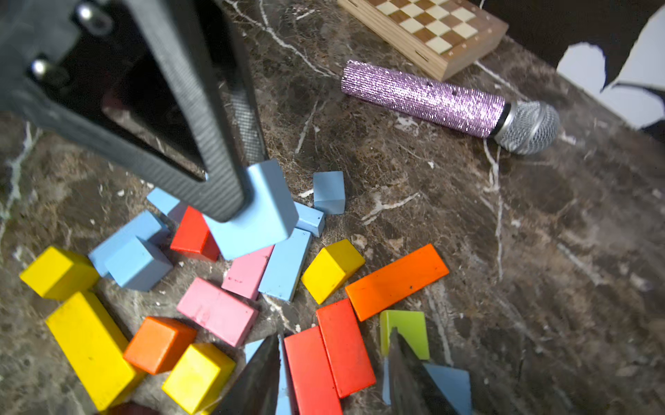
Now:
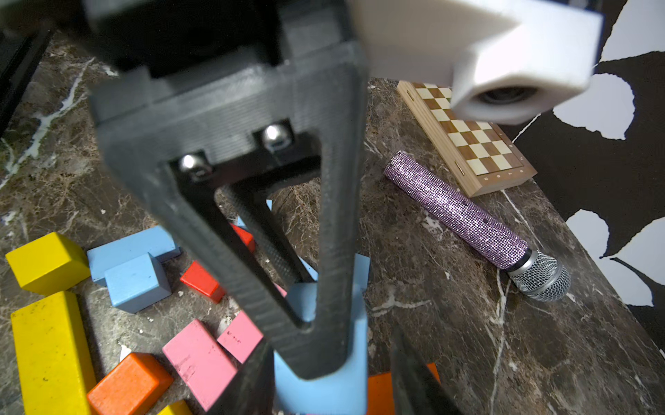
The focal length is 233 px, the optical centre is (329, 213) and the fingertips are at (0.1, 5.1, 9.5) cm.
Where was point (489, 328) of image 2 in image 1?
[485, 198]
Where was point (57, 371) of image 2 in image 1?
[98, 350]
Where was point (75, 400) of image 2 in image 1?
[120, 366]
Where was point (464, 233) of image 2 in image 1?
[437, 116]
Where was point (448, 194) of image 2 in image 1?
[409, 82]
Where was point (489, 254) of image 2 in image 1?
[466, 126]
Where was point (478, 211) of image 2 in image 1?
[445, 86]
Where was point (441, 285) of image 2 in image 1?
[426, 176]
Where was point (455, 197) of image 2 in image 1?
[418, 83]
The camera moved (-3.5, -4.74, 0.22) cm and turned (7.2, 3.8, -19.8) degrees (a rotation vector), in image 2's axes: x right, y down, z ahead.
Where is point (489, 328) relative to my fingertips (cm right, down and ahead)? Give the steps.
In image 1: (485, 198)
Lens distortion: small, but non-square pixels can throw off triangulation
Depth ~ 25.6 cm
Right of the camera ~ 17.7 cm
Down from the camera ~ 11.9 cm
From the fingertips = (right, down, depth) - fingertips = (17.7, 11.9, 25.6) - (0.1, 5.1, 9.5) = (17.6, 6.8, 16.1) cm
Would the fingertips close on that exact spot? no
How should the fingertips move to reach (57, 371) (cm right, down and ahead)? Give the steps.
In image 1: (98, 350)
Lens distortion: small
With the camera's turn undone = (98, 350) rotated by (-7.2, -3.8, 19.8) degrees = (3, 299)
Shift in y = 299 - 371 = -72 px
Pixels from centre = 299 - 213 = 86 px
Depth = (focal length * move down - pixels from centre * move ahead) / shift = (233 * (-4.74) - 86 * 0.22) / (-72) = (-1104.42 - 18.92) / (-72) = -1123.34 / (-72) = 15.6 cm
Right of the camera ~ -18.3 cm
Down from the camera ~ 9.9 cm
From the fingertips = (right, down, depth) - fingertips = (-18.3, 9.9, 15.6) - (0.1, 5.1, 9.5) = (-18.4, 4.8, 6.1) cm
Would the fingertips close on that exact spot? no
